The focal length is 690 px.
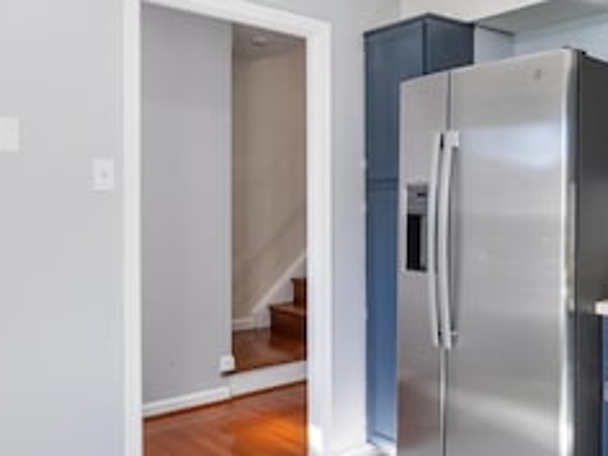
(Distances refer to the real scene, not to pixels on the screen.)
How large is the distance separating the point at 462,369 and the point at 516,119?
3.17 feet

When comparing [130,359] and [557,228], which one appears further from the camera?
[130,359]

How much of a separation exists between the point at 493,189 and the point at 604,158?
0.41m

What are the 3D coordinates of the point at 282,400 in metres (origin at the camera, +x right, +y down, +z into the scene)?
(-0.10, 1.10, 4.54)

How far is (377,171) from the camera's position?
3330 mm

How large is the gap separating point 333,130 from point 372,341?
106cm

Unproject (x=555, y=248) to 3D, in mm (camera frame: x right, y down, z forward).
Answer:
(854, 70, 2220)

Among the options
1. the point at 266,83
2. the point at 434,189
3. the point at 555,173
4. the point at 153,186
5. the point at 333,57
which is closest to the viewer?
the point at 555,173

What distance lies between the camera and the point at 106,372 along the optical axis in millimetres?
2728

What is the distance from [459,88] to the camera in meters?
2.57

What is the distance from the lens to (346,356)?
3.41m

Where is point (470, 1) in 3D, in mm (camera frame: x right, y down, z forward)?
(810, -1089, 3196)

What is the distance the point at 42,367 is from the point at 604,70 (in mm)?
2223

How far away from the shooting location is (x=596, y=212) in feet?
7.49

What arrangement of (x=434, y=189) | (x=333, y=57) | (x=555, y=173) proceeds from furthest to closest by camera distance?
(x=333, y=57) → (x=434, y=189) → (x=555, y=173)

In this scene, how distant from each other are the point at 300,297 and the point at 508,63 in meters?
3.63

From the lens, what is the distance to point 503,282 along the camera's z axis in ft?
7.88

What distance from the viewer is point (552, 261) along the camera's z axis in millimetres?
2228

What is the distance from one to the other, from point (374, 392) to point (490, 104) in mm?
1659

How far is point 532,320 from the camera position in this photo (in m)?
2.31

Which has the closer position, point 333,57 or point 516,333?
point 516,333

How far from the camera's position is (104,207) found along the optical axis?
2705 mm

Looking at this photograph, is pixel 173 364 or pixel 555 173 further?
pixel 173 364
